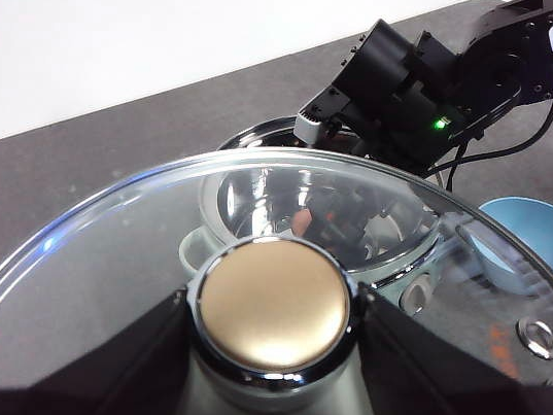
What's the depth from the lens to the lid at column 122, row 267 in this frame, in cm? roughly 17.9 cm
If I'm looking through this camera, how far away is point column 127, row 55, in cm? roughly 81.5 cm
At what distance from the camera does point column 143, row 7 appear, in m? roughly 0.779 m
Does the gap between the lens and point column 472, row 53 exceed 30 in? no
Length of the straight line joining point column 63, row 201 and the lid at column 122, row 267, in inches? roughly 21.7 in
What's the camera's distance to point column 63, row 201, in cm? roughly 67.2 cm
